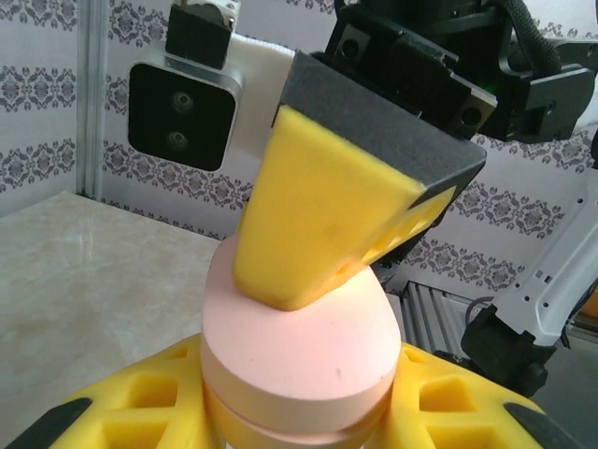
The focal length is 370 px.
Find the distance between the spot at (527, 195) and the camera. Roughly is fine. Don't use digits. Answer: Sixty-seven centimetres.
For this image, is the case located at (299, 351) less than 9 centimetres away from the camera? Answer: Yes.
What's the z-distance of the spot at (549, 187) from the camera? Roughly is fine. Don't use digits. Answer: Sixty-six centimetres.
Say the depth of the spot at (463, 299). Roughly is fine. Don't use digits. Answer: Seventy-six centimetres.
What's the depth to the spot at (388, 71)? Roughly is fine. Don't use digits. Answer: Twelve centimetres.
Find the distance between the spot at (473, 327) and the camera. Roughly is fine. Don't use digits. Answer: Forty-five centimetres.
